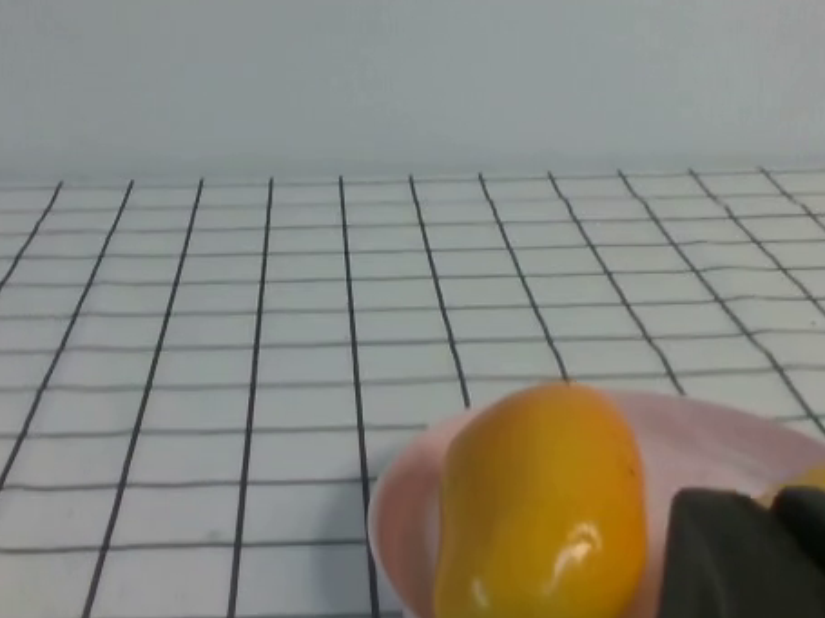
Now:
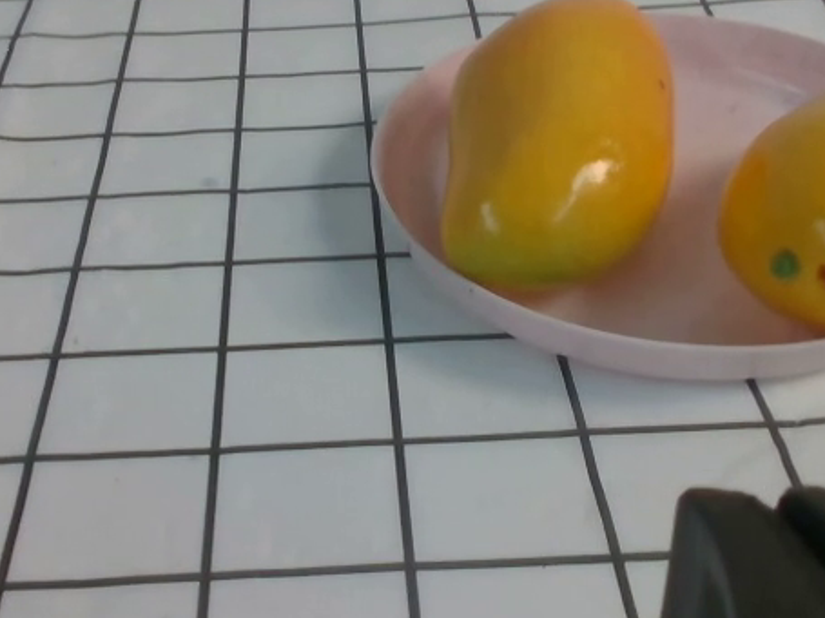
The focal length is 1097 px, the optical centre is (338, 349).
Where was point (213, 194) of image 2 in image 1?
[218, 548]
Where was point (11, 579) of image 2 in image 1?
out of view
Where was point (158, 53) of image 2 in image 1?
[173, 406]
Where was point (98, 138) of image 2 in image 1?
[113, 489]
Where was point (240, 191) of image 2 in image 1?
[243, 545]
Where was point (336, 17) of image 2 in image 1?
[336, 376]
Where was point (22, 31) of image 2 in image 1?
[49, 383]
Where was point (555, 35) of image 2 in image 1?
[535, 421]
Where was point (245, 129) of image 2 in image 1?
[250, 482]
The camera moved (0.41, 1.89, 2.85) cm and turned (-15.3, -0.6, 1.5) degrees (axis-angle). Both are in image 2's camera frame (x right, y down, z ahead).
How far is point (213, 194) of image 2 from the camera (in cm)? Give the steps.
Same point in image 1: (218, 548)
Lens distortion: small
Corrected for the turn = (218, 548) rotated by (15.3, 0.6, -1.5) degrees = (232, 256)
Shift in y = 256 - 194 = 62 px
Pixels from centre = 256 - 349 = -93 px
Depth = (focal length * move down - pixels from centre * move ahead) / shift = (1097 * 1.89 - (-93) * 2.85) / 62 = (2073.33 - (-265.05)) / 62 = 2338.38 / 62 = 37.7 cm
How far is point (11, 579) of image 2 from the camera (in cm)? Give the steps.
Same point in image 1: out of view, so can't triangulate
Estimated depth: about 26.2 cm
